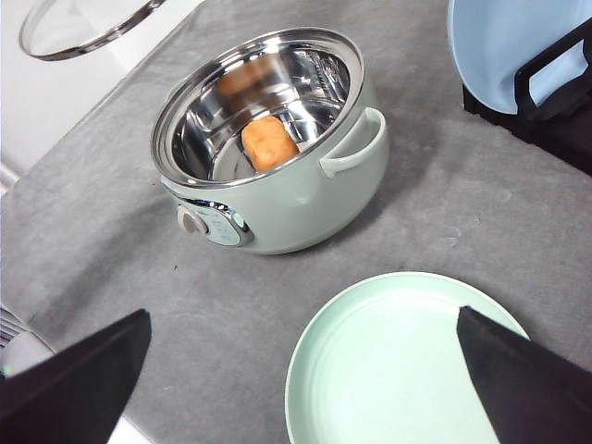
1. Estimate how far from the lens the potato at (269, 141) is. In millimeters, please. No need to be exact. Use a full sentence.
The picture puts the potato at (269, 141) at a depth of 444 millimetres.
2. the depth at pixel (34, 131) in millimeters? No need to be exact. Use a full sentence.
Pixel (34, 131) appears at a camera distance of 1382 millimetres.
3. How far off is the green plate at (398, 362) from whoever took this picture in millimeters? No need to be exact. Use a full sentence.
The green plate at (398, 362) is at a depth of 358 millimetres.
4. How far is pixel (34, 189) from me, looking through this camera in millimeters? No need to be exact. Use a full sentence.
By my estimate, pixel (34, 189) is 750 millimetres from the camera.
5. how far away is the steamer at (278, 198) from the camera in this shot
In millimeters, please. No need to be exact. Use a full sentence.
In camera coordinates, the steamer at (278, 198) has a depth of 377 millimetres.
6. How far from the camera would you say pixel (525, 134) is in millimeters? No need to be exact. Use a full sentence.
From the viewpoint of this photo, pixel (525, 134) is 446 millimetres away.
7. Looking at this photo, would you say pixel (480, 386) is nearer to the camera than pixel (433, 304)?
yes
